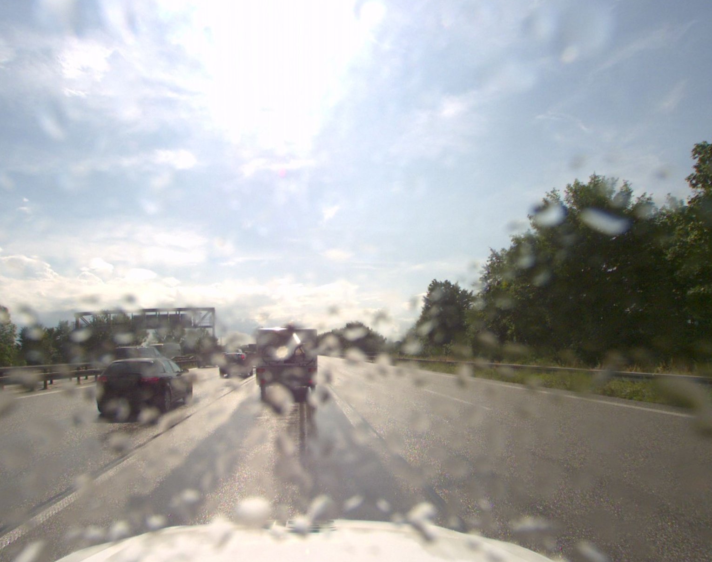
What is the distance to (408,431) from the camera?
8323 millimetres

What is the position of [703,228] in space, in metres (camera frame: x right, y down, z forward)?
(10.92, -1.48, 16.66)

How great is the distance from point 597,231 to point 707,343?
7074 millimetres

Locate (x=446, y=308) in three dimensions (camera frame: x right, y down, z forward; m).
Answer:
(8.88, 3.06, 48.04)

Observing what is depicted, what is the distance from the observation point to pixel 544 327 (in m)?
28.7

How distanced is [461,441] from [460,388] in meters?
11.1

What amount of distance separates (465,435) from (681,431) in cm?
391

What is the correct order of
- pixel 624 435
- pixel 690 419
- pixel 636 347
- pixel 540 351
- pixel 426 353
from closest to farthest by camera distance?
pixel 624 435 → pixel 690 419 → pixel 636 347 → pixel 540 351 → pixel 426 353

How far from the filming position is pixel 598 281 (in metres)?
23.7

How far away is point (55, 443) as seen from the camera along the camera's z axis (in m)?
6.63

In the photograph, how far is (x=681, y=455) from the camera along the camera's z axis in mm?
6735

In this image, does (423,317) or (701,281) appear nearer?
(701,281)

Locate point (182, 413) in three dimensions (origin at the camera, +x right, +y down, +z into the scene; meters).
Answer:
(-4.23, 3.17, 10.14)

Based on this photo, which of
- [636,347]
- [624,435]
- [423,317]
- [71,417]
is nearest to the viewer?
[624,435]

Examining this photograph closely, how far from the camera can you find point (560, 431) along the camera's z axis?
28.0 feet

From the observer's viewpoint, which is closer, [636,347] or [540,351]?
[636,347]

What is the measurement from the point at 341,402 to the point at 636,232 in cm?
1726

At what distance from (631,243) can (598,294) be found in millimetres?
2601

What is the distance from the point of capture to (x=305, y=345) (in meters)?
15.0

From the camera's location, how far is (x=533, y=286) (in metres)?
27.6

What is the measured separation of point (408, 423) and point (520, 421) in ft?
7.58

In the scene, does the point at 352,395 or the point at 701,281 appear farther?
the point at 701,281

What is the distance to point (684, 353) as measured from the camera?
56.8ft
